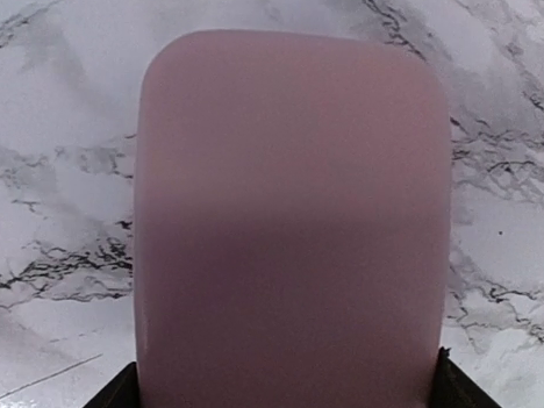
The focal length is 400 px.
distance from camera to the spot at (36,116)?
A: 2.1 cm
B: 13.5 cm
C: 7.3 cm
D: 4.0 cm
B
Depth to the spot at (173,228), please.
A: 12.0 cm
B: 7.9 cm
B
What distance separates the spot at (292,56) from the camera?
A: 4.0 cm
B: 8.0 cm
B
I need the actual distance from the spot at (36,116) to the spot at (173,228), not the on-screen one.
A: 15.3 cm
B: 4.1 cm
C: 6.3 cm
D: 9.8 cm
D
